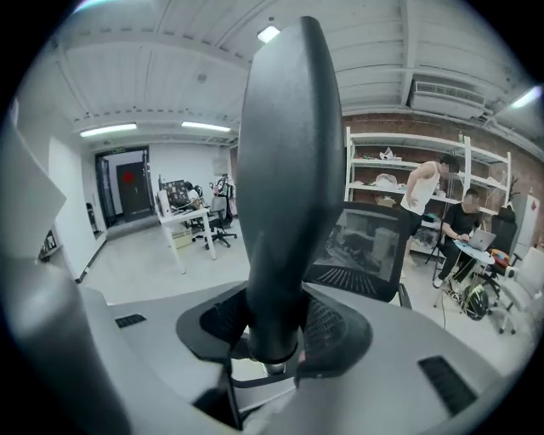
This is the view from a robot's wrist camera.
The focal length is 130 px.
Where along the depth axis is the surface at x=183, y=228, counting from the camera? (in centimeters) Looks like 229.1 centimeters.
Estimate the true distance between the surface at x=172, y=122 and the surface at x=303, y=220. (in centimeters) About 480.9 centimeters.
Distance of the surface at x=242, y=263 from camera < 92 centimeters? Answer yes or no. No.
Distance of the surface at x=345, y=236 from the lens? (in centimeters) The depth is 61.6 centimeters.
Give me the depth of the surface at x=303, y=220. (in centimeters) Depth: 6.5 centimeters.
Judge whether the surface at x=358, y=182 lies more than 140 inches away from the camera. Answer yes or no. No.
